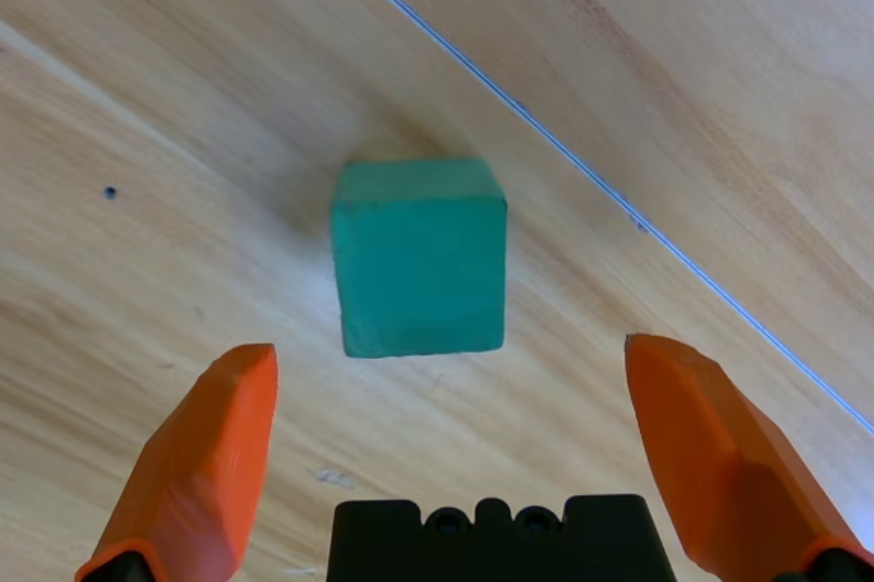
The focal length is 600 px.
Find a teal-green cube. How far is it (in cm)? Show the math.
Pixel: (421, 224)
Endpoints: (335, 261), (505, 253)
Apparent size = √((505 - 335)² + (261 - 253)²) = 170 px
True size ≈ 3.9 cm
Depth = focal length · true size / apparent size = 600 · 3.9 / 170 = 13.8 cm
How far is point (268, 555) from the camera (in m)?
0.242
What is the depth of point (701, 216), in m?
0.178
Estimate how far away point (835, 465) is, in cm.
22.6
